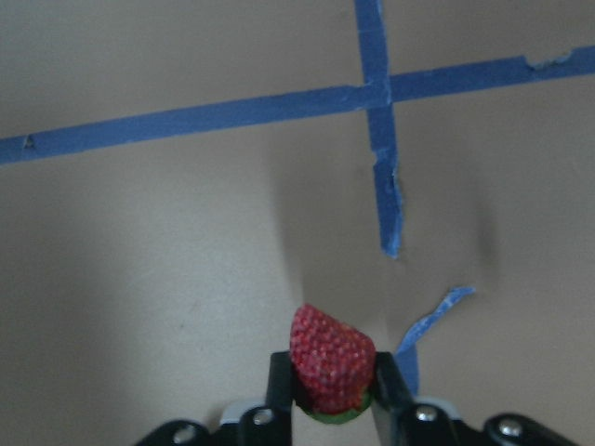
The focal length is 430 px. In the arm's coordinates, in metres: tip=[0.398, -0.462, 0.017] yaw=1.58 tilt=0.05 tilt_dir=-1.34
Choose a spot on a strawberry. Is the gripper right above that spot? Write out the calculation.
Strawberry: at (333, 357)
Where the gripper would land: (331, 379)
Offset right in the picture: about 0.000 m
Offset up in the picture: about 0.019 m
Picture right, in the arm's axes = (cos(yaw), sin(yaw)) = (cos(1.58), sin(1.58)) = (-0.009, 1.000)
Picture up, in the arm's axes = (-sin(yaw), cos(yaw)) = (-1.000, -0.009)
Move = offset right * picture right + offset up * picture up = 0.000 * (-0.009, 1.000) + 0.019 * (-1.000, -0.009) = (-0.019, 0.000) m
Goal = tip + move = (0.398, -0.462) + (-0.019, 0.000) = (0.379, -0.462) m
Length of the move = sqrt((-0.019)^2 + 0.000^2) = 0.019 m
Lined up (within 0.02 m)? 0.019 < 0.02, so yes
